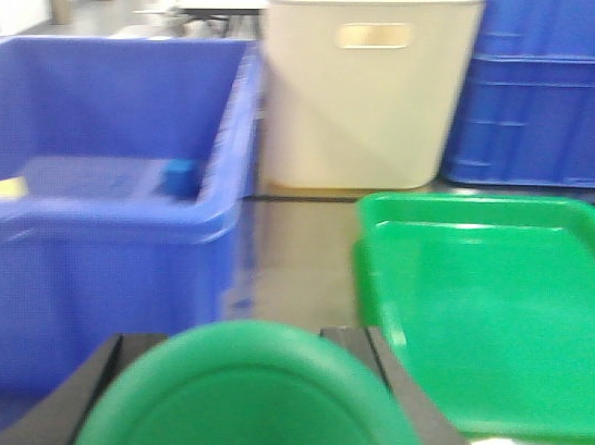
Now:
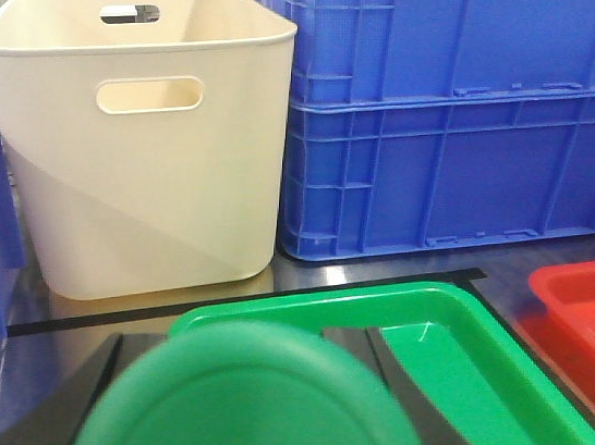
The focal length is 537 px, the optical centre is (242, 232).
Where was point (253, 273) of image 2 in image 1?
[416, 185]
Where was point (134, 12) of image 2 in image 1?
out of view
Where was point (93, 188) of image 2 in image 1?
[318, 101]
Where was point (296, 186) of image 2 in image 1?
[463, 121]
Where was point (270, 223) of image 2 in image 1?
[437, 146]
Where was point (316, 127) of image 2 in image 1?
[486, 73]
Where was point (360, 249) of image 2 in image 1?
[506, 178]
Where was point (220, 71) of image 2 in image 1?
[424, 21]
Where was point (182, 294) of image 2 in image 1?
[362, 192]
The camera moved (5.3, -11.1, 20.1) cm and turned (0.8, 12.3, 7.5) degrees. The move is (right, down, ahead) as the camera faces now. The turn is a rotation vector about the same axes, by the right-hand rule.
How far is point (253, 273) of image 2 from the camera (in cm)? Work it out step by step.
Match in image 1: (416, 185)
Lens distortion: small
With the camera's turn undone = (416, 185) rotated by (-0.8, -12.3, -7.5) degrees = (289, 180)
Shift in y = 180 - 273 = -93 px
Pixels from centre = 180 - 232 = -52 px
Depth = (focal length · move down - pixels from centre · move ahead) / shift = (537 · (-11.1) - (-52) · 20.1) / (-93) = (-5960.7 - (-1045.2)) / (-93) = -4915.5 / (-93) = 52.9 cm
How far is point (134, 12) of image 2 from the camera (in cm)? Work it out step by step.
Match in image 1: out of view, so can't triangulate
Estimated depth ≈ 70.2 cm
